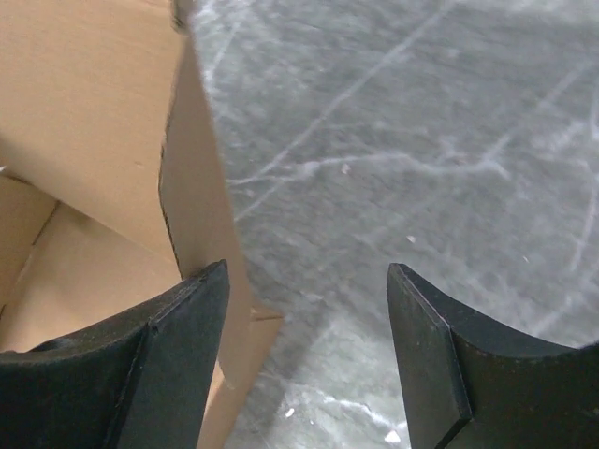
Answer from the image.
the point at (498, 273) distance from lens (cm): 26.1
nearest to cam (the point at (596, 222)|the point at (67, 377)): point at (67, 377)
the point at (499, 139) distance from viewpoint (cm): 27.9
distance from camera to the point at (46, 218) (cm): 42.4
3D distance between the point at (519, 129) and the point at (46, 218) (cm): 44.1
